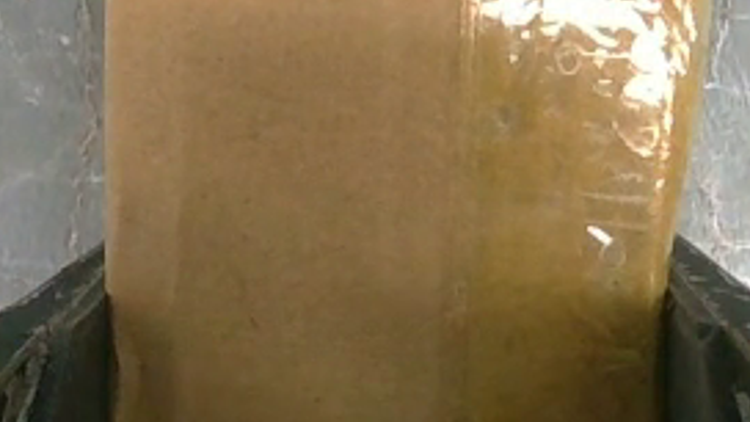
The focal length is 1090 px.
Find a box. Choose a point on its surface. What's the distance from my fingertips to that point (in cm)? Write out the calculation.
Where the fingertips would meet: at (388, 240), depth ≈ 14.9 cm
Box: at (403, 53), depth ≈ 10.6 cm
Forward = object depth - fingertip depth = 10.6 - 14.9 = -4.3 cm
Right of the fingertips ≈ 0.2 cm
Down from the fingertips ≈ -2.4 cm
Distance = √(forward² + right² + down²) = √((-4.3)² + 0.2² + (-2.4)²) = 4.9 cm
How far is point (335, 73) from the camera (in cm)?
10.7
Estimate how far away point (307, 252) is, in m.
0.11
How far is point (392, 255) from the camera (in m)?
0.11
